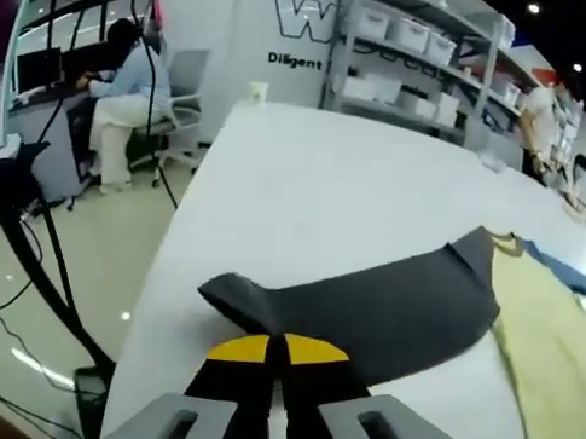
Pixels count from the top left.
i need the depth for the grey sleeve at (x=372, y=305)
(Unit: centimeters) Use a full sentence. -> From the lens, the grey sleeve at (x=372, y=305) is about 21.5 cm away.
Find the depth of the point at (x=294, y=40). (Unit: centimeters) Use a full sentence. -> Measured from the camera, the point at (x=294, y=40) is 201.6 cm away.
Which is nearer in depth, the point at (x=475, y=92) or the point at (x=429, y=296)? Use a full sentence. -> In the depth comparison of the point at (x=475, y=92) and the point at (x=429, y=296), the closer one is the point at (x=429, y=296).
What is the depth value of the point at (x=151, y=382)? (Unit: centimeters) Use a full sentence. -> Relative to the camera, the point at (x=151, y=382) sits at a depth of 12.7 cm.
